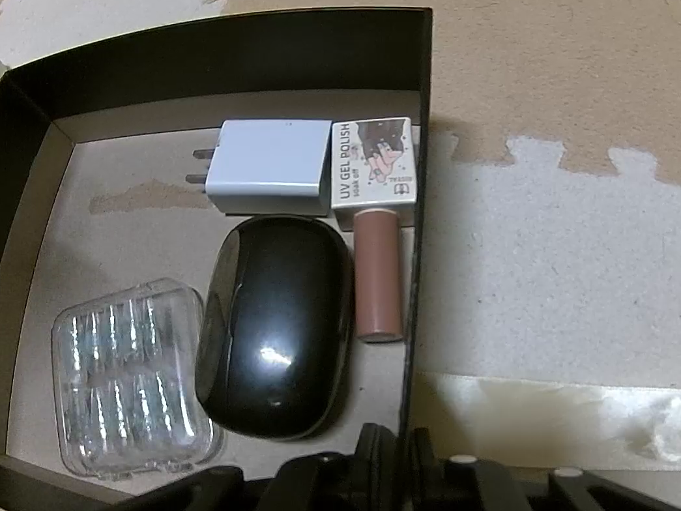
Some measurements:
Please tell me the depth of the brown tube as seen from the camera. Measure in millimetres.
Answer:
~167 millimetres.
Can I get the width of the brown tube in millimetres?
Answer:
~15 millimetres.
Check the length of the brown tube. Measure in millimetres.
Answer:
~47 millimetres.
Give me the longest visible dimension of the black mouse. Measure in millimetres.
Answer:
~75 millimetres.
